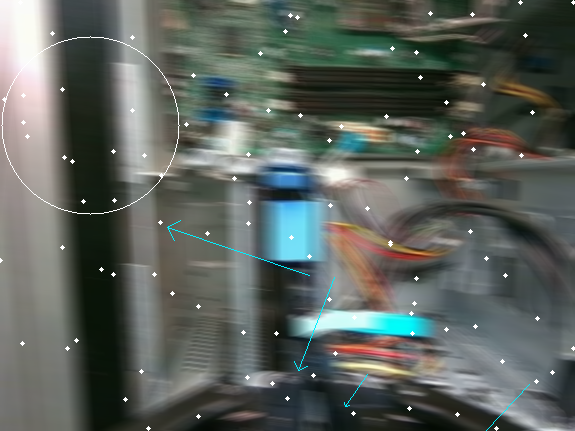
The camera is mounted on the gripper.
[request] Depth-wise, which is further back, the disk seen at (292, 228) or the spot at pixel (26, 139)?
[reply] the spot at pixel (26, 139)
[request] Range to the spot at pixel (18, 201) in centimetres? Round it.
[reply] 29 centimeters
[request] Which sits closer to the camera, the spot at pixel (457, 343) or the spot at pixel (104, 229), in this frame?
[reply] the spot at pixel (104, 229)
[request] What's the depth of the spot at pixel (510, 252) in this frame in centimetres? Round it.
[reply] 29 centimeters
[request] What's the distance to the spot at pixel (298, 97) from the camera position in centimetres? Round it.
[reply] 28 centimeters
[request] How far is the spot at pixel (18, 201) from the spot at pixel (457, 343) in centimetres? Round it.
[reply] 37 centimeters
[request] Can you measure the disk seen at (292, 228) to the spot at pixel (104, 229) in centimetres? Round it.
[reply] 7 centimeters
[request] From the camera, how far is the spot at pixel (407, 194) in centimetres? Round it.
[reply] 31 centimeters
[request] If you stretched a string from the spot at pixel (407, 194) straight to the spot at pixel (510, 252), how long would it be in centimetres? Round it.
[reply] 10 centimeters
